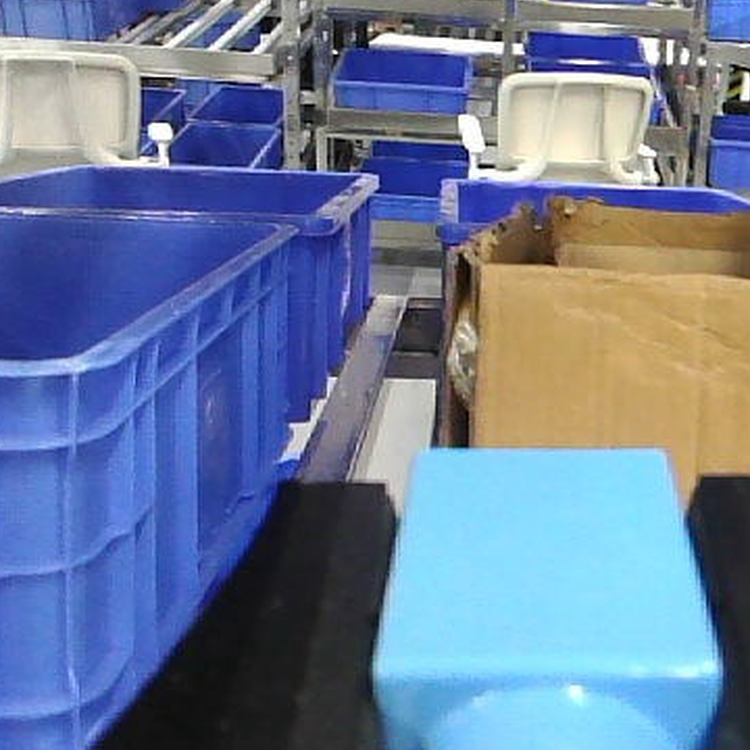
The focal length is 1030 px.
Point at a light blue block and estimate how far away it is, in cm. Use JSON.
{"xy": [548, 651], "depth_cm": 8.5}
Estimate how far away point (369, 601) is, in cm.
9.3
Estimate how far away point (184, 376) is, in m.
0.492
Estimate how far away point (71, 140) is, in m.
2.335
